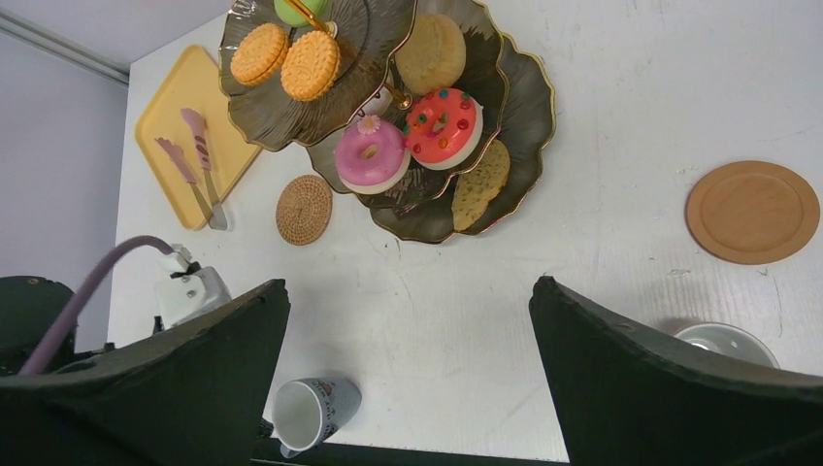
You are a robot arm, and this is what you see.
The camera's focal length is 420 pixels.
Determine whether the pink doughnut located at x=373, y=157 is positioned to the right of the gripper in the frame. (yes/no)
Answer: no
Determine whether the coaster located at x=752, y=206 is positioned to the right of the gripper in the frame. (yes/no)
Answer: yes
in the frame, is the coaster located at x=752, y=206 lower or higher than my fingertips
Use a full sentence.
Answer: In the frame, the coaster located at x=752, y=206 appears higher than the fingertips.
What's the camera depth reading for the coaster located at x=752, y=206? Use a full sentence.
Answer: The depth of the coaster located at x=752, y=206 is 0.352 m.
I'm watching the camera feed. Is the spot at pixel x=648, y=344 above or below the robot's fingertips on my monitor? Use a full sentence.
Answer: In the 2D image, the spot at pixel x=648, y=344 is below the robot's fingertips.
